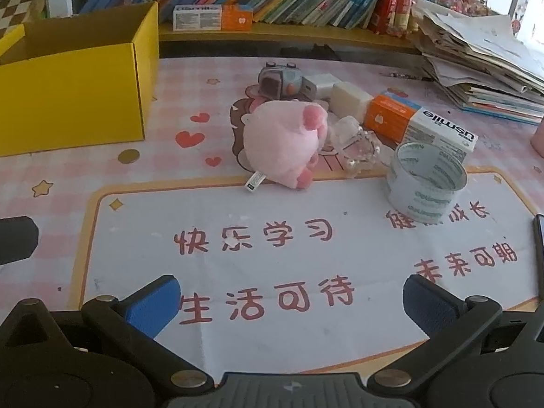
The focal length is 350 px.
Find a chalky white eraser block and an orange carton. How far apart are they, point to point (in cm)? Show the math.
Chalky white eraser block: pixel (348, 99), depth ~ 43.7 cm
Orange carton: pixel (390, 111), depth ~ 41.9 cm
Difference in the image plane ~ 5.4 cm
Depth difference = 43.7 - 41.9 = 1.8 cm
Total distance = sqrt(difference in the image plane**2 + depth difference**2) = sqrt(5.4**2 + 1.8**2) = 5.7 cm
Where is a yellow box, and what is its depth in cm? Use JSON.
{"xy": [68, 82], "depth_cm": 29.5}
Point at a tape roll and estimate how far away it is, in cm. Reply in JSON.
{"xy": [413, 193], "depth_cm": 31.7}
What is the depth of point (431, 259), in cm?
29.7
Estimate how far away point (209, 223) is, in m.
0.297
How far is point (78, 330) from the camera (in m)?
0.075
